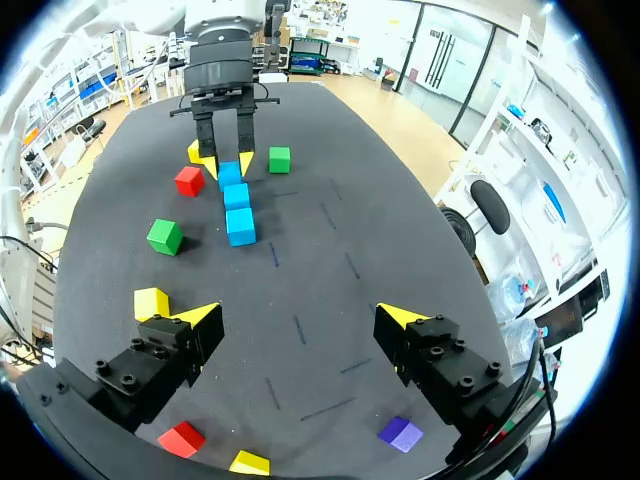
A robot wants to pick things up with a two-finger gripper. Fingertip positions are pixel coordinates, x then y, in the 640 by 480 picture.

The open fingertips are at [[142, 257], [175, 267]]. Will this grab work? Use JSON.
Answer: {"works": false, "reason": "misses"}

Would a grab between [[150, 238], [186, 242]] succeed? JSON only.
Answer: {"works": true}

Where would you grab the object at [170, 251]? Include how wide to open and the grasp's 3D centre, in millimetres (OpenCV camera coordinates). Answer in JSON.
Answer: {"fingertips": [[154, 264], [177, 219]], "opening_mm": 67, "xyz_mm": [-172, 9, 217]}

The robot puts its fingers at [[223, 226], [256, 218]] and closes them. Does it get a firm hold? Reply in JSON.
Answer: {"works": true}

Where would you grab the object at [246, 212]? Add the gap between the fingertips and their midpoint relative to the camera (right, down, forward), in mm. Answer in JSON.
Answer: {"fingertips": [[221, 235], [263, 228]], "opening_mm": 51, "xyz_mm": [-76, -2, 240]}

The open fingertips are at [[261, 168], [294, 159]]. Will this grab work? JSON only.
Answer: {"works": true}

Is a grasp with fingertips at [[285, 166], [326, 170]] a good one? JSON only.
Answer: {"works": false, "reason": "finger_hits_object"}

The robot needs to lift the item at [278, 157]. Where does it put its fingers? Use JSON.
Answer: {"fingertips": [[262, 163], [295, 164]]}

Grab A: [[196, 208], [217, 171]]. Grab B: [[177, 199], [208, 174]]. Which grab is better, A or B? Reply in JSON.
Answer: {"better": "B", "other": "misses"}

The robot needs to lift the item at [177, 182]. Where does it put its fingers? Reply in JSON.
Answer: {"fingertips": [[173, 184], [212, 187]]}

